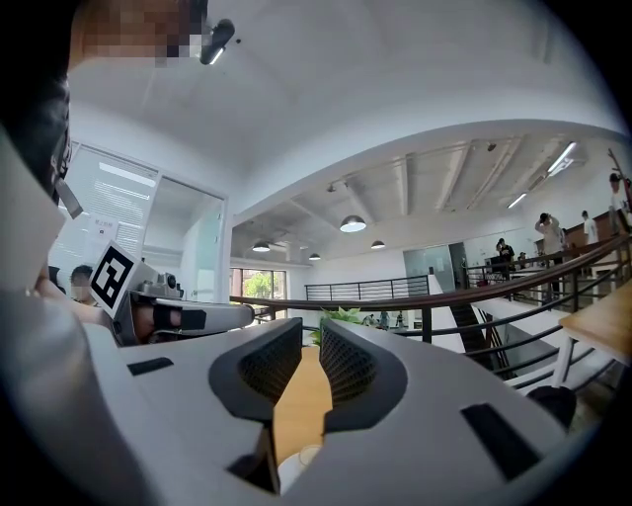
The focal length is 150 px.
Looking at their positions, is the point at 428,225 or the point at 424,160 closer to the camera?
the point at 424,160

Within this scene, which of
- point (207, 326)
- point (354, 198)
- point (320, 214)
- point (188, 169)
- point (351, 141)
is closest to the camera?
point (207, 326)

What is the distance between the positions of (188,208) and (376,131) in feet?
7.531

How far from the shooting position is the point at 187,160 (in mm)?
1456

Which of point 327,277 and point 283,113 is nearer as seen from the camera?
point 283,113

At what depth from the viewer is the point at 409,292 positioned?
18.296 feet

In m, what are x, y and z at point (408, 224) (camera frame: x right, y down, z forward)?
(4.067, -1.036, 5.716)

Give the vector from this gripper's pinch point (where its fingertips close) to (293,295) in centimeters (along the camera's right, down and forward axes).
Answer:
(-91.2, 208.9, 660.2)

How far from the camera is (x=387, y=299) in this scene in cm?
91.8

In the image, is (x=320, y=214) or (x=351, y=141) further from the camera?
(x=320, y=214)

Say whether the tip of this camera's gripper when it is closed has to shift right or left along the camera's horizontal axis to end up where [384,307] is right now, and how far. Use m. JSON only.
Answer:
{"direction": "right", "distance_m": 0.482}

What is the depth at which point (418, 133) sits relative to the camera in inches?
33.40

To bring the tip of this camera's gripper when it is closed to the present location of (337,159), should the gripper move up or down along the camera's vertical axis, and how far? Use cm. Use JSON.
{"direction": "up", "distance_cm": 86.9}

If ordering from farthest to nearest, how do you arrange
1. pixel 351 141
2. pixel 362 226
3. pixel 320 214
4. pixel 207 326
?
pixel 320 214, pixel 362 226, pixel 351 141, pixel 207 326

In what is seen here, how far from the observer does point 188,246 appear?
1.597 metres

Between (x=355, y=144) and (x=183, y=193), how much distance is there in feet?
6.825

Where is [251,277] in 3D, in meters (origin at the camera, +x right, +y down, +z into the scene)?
(-2.672, 1.215, 6.061)

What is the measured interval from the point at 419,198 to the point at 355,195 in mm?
2564

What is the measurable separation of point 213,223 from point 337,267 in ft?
19.433

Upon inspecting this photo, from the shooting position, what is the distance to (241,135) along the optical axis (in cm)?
207.3

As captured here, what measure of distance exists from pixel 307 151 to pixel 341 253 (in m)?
5.651

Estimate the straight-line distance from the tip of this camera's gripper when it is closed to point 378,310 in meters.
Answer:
1.012

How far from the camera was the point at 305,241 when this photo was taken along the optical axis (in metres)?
6.765

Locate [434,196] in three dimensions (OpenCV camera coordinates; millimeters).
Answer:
(4251, -1863, 4248)

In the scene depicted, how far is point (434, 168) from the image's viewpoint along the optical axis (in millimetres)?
3069

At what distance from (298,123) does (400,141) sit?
1515 millimetres

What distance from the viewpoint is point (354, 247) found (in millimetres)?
6600
